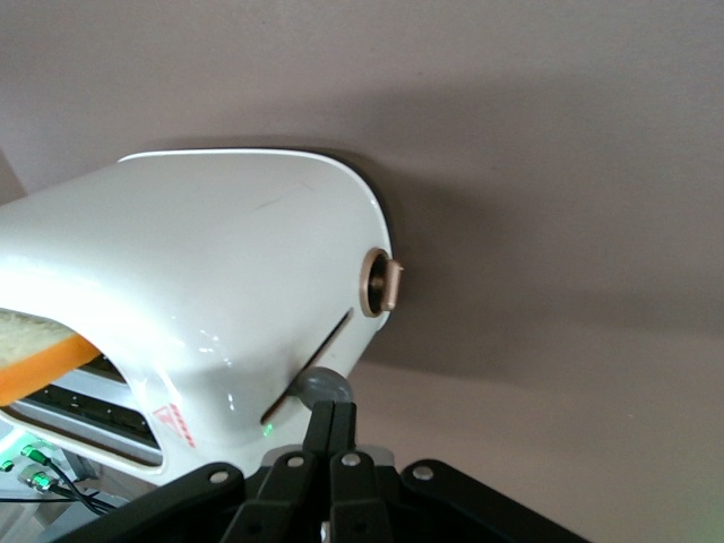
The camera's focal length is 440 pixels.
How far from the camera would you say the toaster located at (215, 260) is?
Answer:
16.6 cm
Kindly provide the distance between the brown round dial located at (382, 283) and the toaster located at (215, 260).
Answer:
10.6 cm
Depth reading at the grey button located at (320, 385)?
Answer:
17.1 cm
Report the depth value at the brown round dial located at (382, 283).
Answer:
24.7 cm
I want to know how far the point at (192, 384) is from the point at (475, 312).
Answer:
18.4 cm
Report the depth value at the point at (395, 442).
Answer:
38.2 cm
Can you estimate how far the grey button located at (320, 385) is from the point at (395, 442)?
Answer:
23.9 cm
